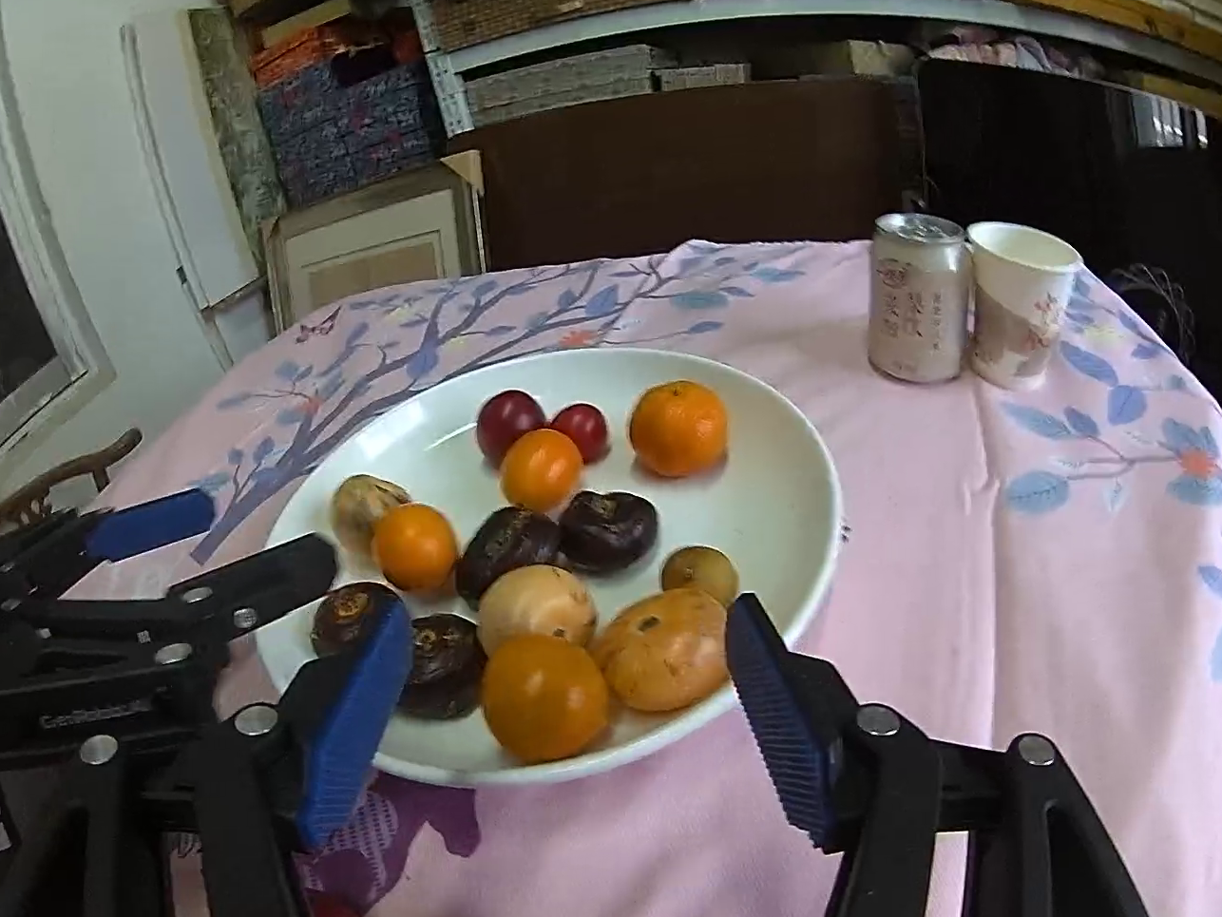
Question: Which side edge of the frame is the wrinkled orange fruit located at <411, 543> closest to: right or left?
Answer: Left.

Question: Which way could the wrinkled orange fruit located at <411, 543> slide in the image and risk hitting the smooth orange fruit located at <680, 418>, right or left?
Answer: Right.

